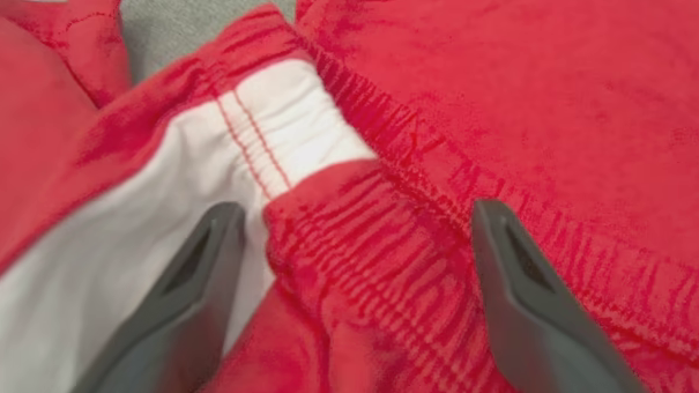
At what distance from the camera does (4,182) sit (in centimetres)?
15.1

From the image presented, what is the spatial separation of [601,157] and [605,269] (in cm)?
2.8

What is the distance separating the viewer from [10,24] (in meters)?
0.18

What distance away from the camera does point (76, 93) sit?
16.7 centimetres

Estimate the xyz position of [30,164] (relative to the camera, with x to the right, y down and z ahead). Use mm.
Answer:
(-86, -8, 150)

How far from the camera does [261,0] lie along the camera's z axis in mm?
195

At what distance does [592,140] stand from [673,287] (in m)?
0.04

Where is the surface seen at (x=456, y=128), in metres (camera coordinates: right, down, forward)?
(0.028, -0.017, 0.147)

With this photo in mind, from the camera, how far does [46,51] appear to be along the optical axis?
0.18 m

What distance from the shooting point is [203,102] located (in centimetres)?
12.7

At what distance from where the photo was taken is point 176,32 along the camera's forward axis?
0.20m

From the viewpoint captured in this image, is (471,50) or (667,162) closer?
(667,162)

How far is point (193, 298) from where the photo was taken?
0.08 metres

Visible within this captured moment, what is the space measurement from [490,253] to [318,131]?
46 millimetres

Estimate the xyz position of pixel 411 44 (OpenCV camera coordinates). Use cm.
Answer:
(1.8, -4.3, 15.9)

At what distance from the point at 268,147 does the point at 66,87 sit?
0.09 meters

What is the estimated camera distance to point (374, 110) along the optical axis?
0.491 feet

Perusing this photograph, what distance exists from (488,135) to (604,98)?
0.03 m
